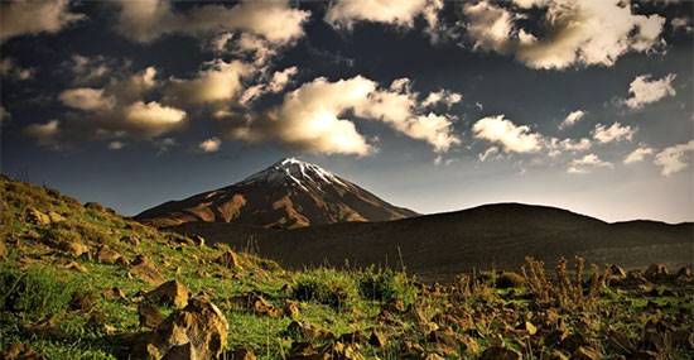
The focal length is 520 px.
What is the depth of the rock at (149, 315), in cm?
464.1
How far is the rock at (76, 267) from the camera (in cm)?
770.1
